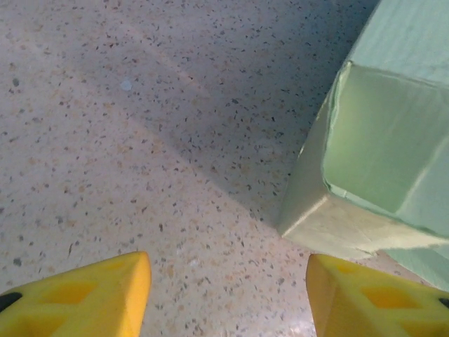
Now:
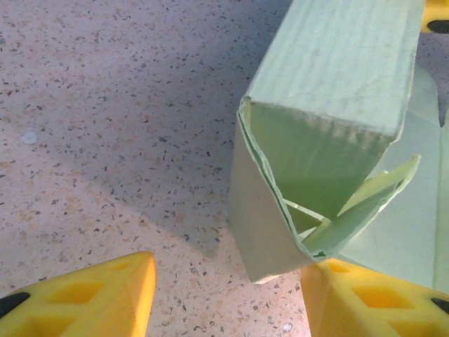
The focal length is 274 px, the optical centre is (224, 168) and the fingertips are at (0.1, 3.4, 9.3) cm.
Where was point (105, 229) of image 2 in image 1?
[182, 170]
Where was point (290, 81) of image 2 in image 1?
[386, 51]
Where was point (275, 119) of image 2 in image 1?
[368, 81]
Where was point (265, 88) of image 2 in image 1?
[365, 54]
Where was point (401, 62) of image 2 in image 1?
out of view
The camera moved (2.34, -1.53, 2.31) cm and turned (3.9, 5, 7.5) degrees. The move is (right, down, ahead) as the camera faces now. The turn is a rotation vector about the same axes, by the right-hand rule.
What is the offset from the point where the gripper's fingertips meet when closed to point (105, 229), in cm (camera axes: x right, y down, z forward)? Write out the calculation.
Match in image 1: (182, 170)
Lens distortion: small
Corrected for the turn = (182, 170) rotated by (-3.9, -5, -7.5) degrees = (159, 196)
Shift in x = 159 - 105 = 54 px
Pixels from centre = 159 - 224 = -65 px
Depth = (focal length * move right - pixels from centre * move ahead) / shift = (274 * 2.34 - (-65) * 2.31) / 54 = (641.16 - (-150.15)) / 54 = 791.31 / 54 = 14.7 cm
Right of the camera = (x - centre x) * depth / focal length = (105 - 224) * 14.7 / 274 = -6.4 cm
Down from the camera = (y - centre y) * depth / focal length = (229 - 168) * 14.7 / 274 = 3.3 cm
Offset = (right, down, depth) - fingertips = (-6.4, 3.3, 14.7) - (0.1, 3.4, 9.3) = (-6.5, -0.1, 5.4) cm
If I closed now, would that point be between the fingertips? no
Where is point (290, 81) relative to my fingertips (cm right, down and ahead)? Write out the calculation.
Match in image 1: (386, 51)
Lens distortion: small
Corrected for the turn = (386, 51) rotated by (-3.9, -5, -7.5) degrees = (337, 60)
Shift in x = 337 - 290 = 47 px
Pixels from centre = 337 - 224 = 113 px
Depth = (focal length * move right - pixels from centre * move ahead) / shift = (274 * 2.34 - 113 * 2.31) / 47 = (641.16 - 261.03) / 47 = 380.13 / 47 = 8.1 cm
Right of the camera = (x - centre x) * depth / focal length = (290 - 224) * 8.1 / 274 = 2.0 cm
Down from the camera = (y - centre y) * depth / focal length = (81 - 168) * 8.1 / 274 = -2.6 cm
Offset = (right, down, depth) - fingertips = (2.0, -2.6, 8.1) - (0.1, 3.4, 9.3) = (1.9, -6.0, -1.2) cm
If I closed now, would that point be between the fingertips? no
